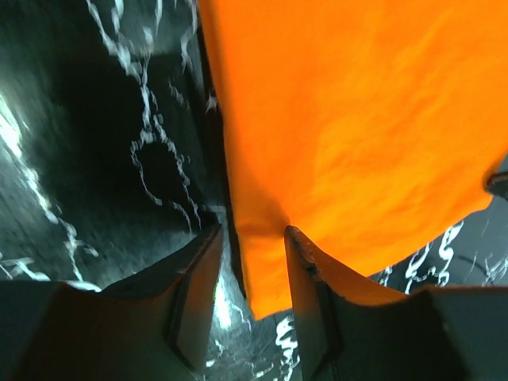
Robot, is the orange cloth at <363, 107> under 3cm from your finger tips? no
